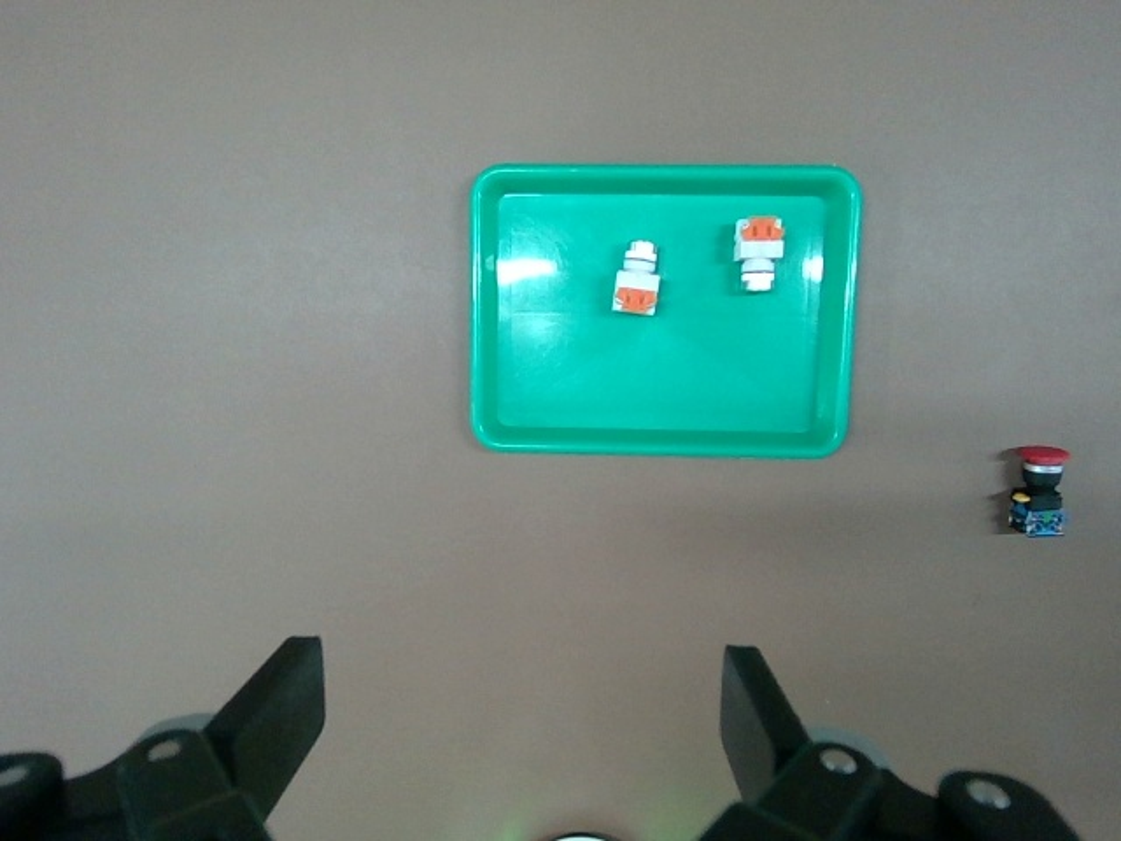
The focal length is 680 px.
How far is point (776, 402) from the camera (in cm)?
62.7
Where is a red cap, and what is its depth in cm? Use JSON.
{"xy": [1037, 454], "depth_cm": 60.4}
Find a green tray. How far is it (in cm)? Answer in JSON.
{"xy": [729, 375], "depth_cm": 62.6}
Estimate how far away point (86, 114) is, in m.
0.619
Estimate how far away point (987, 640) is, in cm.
65.2
